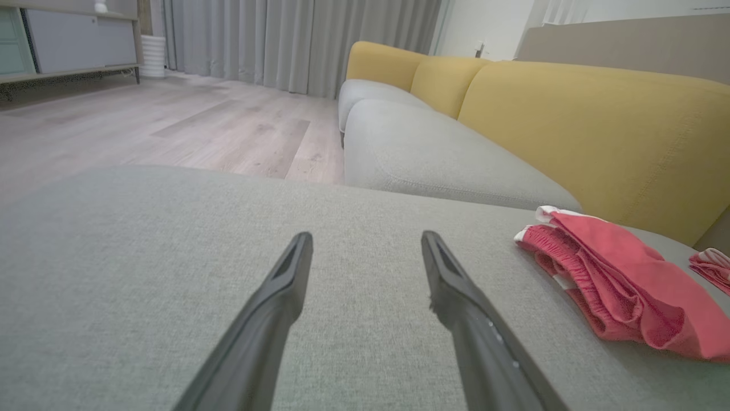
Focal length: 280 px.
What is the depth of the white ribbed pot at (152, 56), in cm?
234.2
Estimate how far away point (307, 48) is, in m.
3.161
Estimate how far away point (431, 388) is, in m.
0.165
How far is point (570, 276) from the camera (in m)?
0.253
